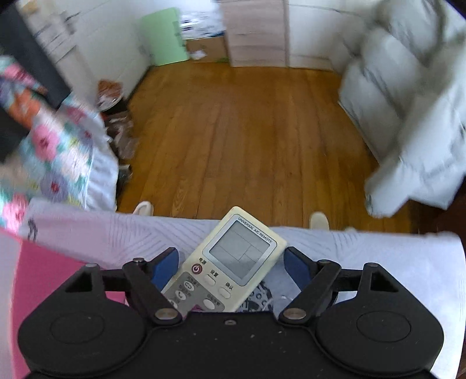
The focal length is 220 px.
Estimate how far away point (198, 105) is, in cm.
138.6
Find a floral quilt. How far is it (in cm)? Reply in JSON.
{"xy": [57, 149], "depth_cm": 71.2}
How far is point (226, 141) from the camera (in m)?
1.183
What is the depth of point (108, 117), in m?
1.218
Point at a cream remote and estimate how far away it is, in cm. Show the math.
Pixel: (235, 257)
Edges: (197, 247), (251, 292)
Apparent span = sqrt((251 - 197)^2 + (292 - 247)^2) = 70 px
Physical span ≈ 4.4 cm
Depth = focal length * physical span / apparent span = 220 * 4.4 / 70 = 13.8 cm
